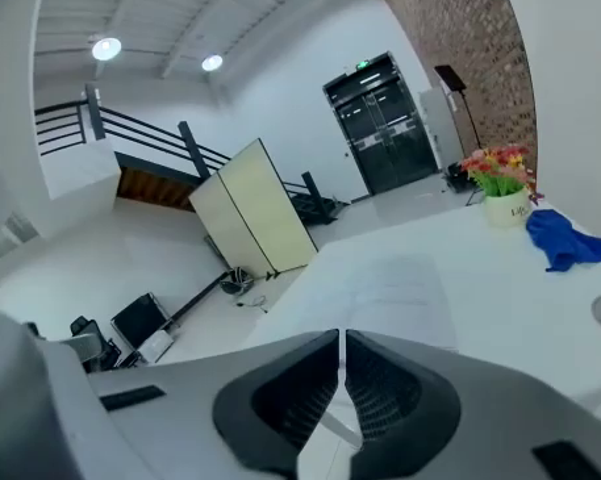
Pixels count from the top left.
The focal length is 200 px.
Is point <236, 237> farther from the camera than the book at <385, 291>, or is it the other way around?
It would be point <236, 237>.
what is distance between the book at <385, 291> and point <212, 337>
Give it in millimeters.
~2674 mm
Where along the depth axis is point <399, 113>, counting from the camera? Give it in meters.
Roughly 3.926 m from the viewpoint.
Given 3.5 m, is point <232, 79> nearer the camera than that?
No
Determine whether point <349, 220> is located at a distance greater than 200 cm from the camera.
Yes
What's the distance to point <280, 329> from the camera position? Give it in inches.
Around 18.9 in.
